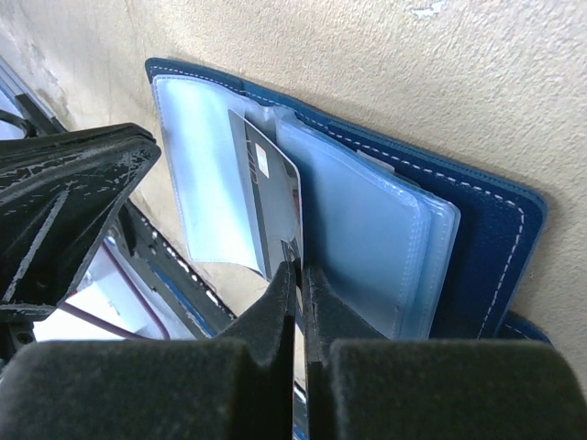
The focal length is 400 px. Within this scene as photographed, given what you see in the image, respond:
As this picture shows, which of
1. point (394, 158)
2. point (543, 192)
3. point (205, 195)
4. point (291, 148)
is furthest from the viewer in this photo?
point (205, 195)

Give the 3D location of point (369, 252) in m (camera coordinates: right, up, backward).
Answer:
(0.022, -0.010, -0.117)

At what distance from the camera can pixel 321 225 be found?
130mm

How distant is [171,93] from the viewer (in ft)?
0.538

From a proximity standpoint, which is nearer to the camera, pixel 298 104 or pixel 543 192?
pixel 543 192

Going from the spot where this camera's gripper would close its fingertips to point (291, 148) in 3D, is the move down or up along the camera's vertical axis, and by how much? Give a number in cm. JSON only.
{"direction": "up", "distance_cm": 4.0}

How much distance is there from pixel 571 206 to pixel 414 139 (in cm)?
3.8

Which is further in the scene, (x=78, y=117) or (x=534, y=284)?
(x=78, y=117)

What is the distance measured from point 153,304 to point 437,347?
0.468 metres

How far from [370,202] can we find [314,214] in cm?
2.7

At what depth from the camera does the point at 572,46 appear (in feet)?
0.220

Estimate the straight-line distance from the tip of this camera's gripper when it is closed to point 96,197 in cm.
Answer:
8.5

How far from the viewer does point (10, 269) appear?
0.150 metres

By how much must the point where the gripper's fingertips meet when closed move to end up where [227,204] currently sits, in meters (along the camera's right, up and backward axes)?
(-0.032, 0.025, -0.034)

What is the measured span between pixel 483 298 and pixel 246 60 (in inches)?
4.07

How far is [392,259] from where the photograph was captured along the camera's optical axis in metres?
0.111

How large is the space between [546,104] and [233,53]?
9.9 cm

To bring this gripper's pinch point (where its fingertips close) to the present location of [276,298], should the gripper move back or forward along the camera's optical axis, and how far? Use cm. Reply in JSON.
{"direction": "back", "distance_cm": 4.6}

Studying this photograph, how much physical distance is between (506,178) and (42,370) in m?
0.090

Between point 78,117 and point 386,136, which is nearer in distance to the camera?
point 386,136

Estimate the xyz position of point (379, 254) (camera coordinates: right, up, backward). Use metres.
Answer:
(0.025, -0.010, -0.114)

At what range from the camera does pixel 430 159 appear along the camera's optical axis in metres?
0.097

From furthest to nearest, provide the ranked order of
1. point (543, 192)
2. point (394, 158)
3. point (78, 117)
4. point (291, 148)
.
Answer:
point (78, 117) → point (291, 148) → point (394, 158) → point (543, 192)

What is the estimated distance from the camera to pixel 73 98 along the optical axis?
30.3 centimetres

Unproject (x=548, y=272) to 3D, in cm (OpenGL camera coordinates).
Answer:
(6.0, -1.2, -9.1)

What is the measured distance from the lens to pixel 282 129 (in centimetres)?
12.6

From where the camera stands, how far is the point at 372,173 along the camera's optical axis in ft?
0.344
